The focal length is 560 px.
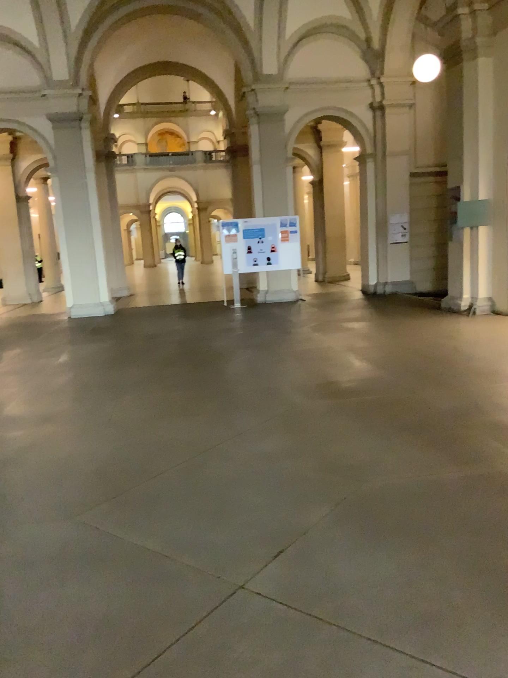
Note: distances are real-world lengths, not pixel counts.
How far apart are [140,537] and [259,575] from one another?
2.22ft

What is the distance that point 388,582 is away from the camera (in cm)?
226

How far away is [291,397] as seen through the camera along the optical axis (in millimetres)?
4875

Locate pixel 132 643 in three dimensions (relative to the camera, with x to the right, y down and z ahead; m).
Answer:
(-0.43, 1.11, 2.00)

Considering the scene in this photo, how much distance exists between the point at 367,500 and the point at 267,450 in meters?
0.96

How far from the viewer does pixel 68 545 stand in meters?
2.70

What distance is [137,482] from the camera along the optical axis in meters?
3.38

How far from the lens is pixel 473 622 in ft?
6.62

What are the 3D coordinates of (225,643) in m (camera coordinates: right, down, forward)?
(-0.10, 1.10, 1.98)

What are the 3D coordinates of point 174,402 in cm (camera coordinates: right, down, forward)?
(-68, 61, 487)

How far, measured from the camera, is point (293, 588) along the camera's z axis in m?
2.27

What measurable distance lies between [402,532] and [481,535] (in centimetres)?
35

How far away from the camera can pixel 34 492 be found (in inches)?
131

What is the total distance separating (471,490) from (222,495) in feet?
4.44

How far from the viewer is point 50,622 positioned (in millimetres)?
2148

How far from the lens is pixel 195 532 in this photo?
2.75m
